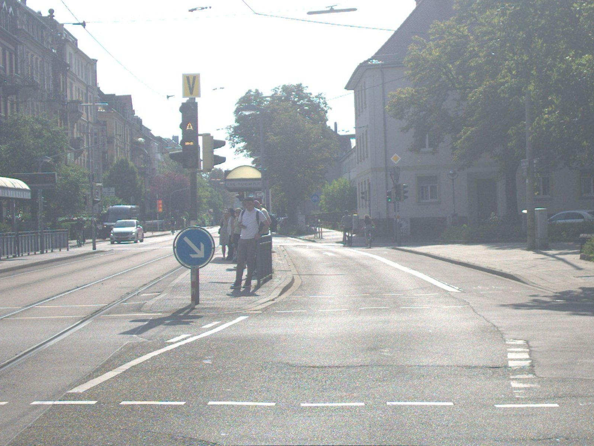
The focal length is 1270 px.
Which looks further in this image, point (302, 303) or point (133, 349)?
point (302, 303)

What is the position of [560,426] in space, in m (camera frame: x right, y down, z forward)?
(1.84, 1.42, 8.90)

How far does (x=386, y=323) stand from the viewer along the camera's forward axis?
17.3 meters

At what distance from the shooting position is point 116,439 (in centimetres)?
857

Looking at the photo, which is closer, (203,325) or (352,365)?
(352,365)

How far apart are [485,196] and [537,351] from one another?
6120 centimetres

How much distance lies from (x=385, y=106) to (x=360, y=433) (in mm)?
67997

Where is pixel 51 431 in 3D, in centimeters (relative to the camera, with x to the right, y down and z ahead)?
(-169, 143, 882)

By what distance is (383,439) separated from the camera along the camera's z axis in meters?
8.42

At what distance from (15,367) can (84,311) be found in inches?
297

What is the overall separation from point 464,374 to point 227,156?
32.3 feet

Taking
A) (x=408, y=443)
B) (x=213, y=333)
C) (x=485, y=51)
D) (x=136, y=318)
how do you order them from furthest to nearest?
(x=485, y=51)
(x=136, y=318)
(x=213, y=333)
(x=408, y=443)

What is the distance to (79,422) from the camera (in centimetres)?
923

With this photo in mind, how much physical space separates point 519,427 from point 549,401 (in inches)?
48.7

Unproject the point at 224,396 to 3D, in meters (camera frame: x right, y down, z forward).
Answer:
(-0.60, 1.41, 10.44)

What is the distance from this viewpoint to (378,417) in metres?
9.48

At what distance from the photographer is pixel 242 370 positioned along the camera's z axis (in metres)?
12.2

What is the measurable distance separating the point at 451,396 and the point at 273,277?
14.8 metres

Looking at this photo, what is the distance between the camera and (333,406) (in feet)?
32.4

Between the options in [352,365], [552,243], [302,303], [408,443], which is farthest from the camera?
[552,243]

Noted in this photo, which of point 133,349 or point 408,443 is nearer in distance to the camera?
point 408,443

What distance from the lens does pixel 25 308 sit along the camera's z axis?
21.6 metres

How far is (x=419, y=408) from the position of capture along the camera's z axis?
9837mm
